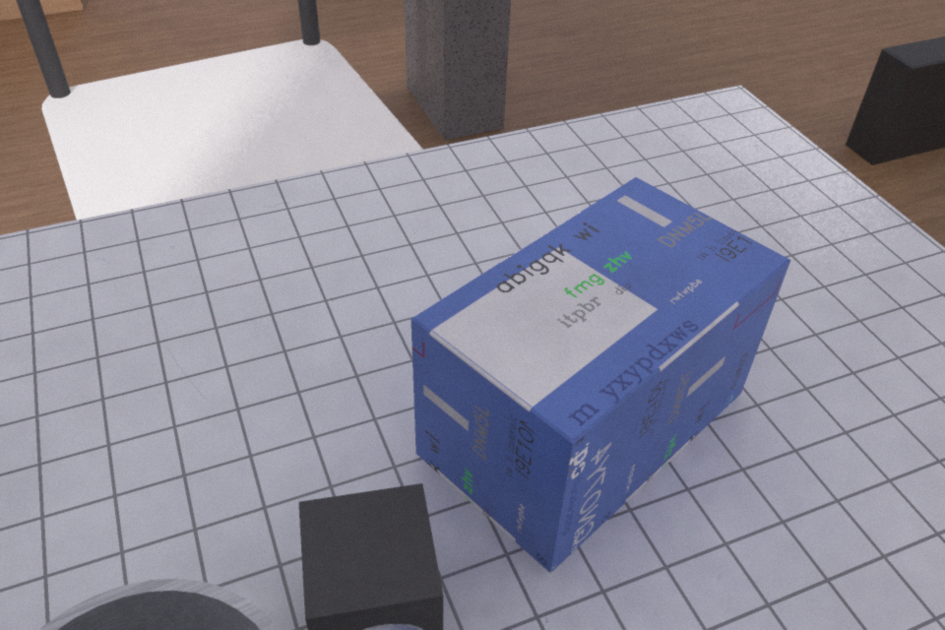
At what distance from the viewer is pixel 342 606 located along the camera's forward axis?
24.5cm

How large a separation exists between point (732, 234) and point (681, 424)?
0.074 metres

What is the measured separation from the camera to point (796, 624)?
287 millimetres

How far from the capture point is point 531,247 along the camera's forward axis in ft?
1.013

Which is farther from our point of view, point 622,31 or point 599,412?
point 622,31

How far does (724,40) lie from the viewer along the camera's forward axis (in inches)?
94.42

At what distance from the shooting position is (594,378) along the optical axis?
0.263 m

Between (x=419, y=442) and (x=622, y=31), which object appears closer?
(x=419, y=442)

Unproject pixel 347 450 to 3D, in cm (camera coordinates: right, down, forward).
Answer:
(-4.9, 5.4, 33.5)

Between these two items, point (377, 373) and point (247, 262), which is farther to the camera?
point (247, 262)

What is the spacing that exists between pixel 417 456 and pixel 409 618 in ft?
0.286

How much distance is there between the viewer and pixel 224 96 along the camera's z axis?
3.996 feet

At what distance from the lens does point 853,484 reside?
0.328m

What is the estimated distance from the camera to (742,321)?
0.305 metres

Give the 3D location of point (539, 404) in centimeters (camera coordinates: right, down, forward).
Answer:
(2.0, 2.7, 25.5)

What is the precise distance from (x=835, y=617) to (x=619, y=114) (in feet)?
1.079

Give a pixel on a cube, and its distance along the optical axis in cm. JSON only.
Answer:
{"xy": [370, 561], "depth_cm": 25.5}

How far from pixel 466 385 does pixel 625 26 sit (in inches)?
93.79
